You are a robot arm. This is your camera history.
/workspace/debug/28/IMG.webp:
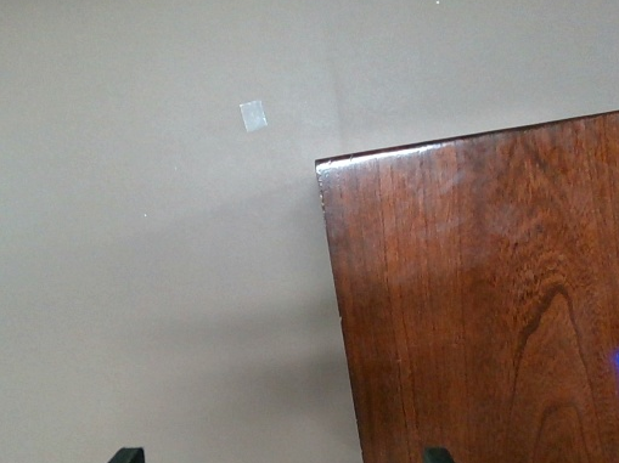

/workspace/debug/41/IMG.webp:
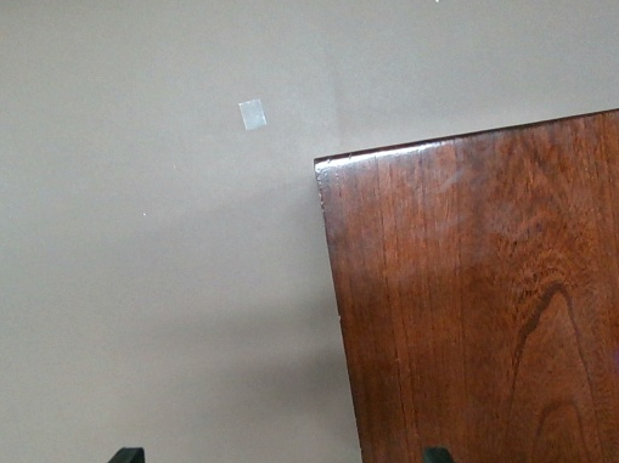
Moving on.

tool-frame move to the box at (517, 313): right by 15.5 centimetres; up by 2.5 centimetres; forward by 17.3 centimetres
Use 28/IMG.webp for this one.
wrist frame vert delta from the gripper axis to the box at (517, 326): up by 1.5 centimetres
